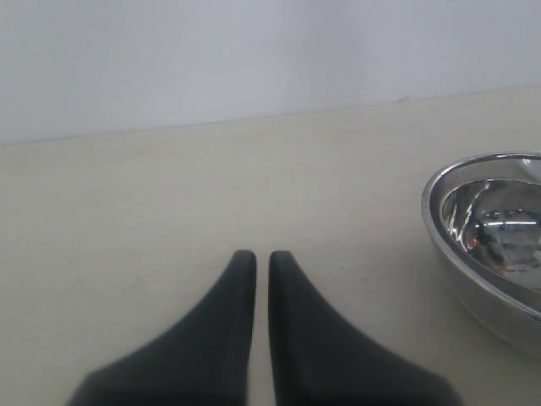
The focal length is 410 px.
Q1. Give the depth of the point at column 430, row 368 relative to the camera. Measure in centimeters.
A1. I'd estimate 29.7 centimeters.

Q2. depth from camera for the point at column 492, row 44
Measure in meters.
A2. Around 0.709 meters.

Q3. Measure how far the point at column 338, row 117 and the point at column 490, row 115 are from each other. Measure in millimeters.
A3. Best guess: 232 millimeters.

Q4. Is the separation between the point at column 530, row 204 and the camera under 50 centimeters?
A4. Yes.

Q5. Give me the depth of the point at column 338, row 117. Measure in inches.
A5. Its depth is about 27.4 inches.

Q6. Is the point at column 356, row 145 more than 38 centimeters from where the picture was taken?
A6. Yes.

